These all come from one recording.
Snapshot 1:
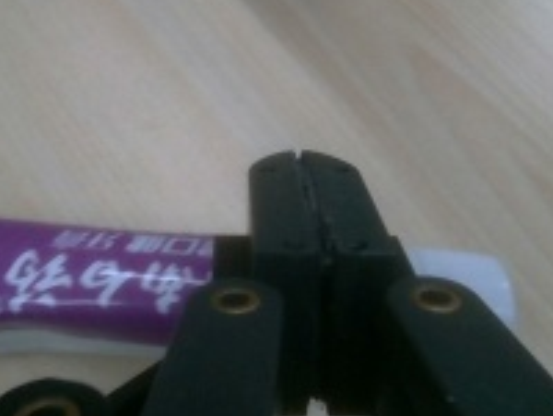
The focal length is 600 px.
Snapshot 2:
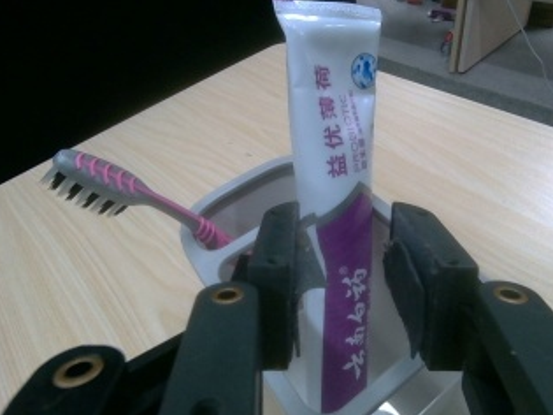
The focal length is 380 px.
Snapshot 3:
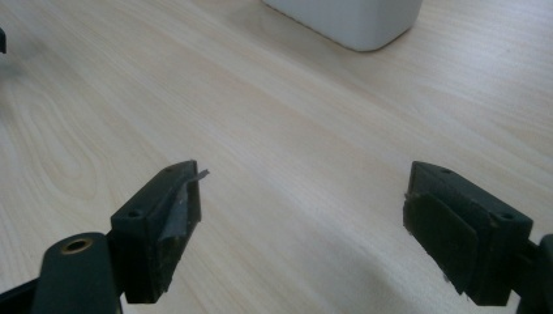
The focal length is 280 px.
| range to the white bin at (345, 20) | 0.197 meters |
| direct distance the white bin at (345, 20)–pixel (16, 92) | 0.286 meters |
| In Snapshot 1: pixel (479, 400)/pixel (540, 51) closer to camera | Pixel (479, 400) |
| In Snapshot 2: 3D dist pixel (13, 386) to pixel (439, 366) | 0.293 meters |
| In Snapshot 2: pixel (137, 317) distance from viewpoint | 0.283 meters |
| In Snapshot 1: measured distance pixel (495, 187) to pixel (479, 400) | 0.133 meters |
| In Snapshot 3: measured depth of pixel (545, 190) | 0.143 meters |
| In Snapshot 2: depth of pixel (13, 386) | 0.266 meters |
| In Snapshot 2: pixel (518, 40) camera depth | 1.737 meters |
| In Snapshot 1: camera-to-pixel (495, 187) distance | 0.180 meters |
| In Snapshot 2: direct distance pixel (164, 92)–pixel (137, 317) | 0.380 meters |
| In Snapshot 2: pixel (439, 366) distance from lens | 0.076 meters |
